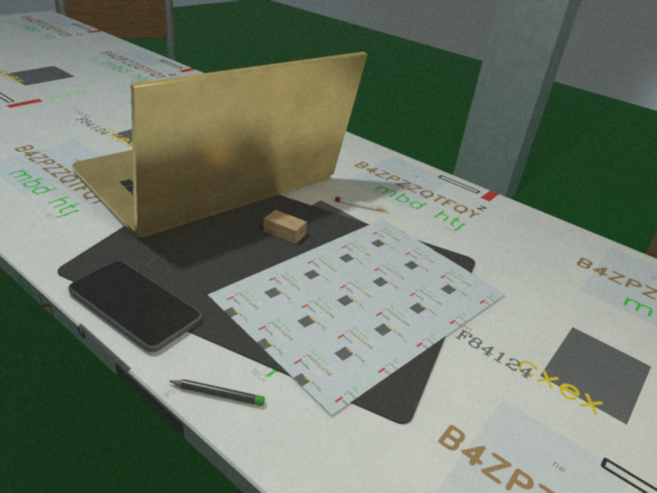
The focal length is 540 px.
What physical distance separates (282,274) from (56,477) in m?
1.009

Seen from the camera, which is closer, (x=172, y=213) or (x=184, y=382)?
(x=184, y=382)

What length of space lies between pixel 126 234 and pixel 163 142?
0.150 metres

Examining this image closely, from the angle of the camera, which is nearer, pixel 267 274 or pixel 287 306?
pixel 287 306

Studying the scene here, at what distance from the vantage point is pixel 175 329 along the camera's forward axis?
550mm

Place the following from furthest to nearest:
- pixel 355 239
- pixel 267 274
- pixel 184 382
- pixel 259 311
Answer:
pixel 355 239 → pixel 267 274 → pixel 259 311 → pixel 184 382

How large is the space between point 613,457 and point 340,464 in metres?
0.253

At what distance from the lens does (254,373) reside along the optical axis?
52.7 cm

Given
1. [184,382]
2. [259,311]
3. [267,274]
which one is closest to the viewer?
[184,382]

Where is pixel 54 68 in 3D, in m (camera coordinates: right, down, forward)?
(-0.604, -0.392, 1.180)

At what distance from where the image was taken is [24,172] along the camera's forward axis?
0.800m

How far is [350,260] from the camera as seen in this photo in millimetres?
696

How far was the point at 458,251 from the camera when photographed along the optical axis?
29.31 inches

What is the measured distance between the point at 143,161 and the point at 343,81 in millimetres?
298

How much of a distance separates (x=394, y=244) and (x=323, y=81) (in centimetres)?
23.9

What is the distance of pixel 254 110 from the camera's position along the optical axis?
670 mm

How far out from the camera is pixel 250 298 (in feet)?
2.012

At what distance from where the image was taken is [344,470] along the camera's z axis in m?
0.451

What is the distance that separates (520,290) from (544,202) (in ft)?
7.327

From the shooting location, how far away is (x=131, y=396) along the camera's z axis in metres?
1.498

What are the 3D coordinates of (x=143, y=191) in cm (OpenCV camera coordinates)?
(-22.1, -6.5, 63.9)

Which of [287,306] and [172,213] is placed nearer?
[287,306]

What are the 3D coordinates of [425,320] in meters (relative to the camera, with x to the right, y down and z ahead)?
(0.112, 0.084, 0.614)
